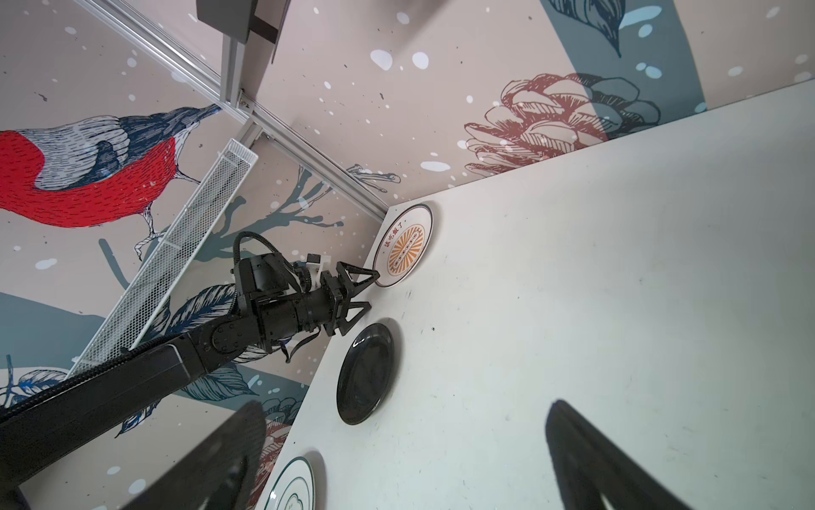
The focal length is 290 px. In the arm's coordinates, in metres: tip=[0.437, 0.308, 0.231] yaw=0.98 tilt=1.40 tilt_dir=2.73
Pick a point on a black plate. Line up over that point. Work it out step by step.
Black plate: pixel (366, 370)
Going straight down, the gripper lands at: (634, 507)
Gap right in the picture ≈ -0.299 m
Gap up in the picture ≈ 0.200 m
Picture right, in the arm's axes = (cos(yaw), sin(yaw)) = (cos(0.98), sin(0.98)) = (0.557, 0.830)
Picture up, in the arm's axes = (-sin(yaw), cos(yaw)) = (-0.830, 0.557)
Move = gap right · picture right + gap up · picture up = -0.299 · (0.557, 0.830) + 0.200 · (-0.830, 0.557) = (-0.333, -0.137) m
New position = tip + move = (0.437, 0.308) + (-0.333, -0.137) = (0.104, 0.171) m
Length of the move = √((-0.333)² + (-0.137)²) = 0.360 m
Lined up to begin with (within 0.02 m)? 0.360 ≥ 0.02, so no
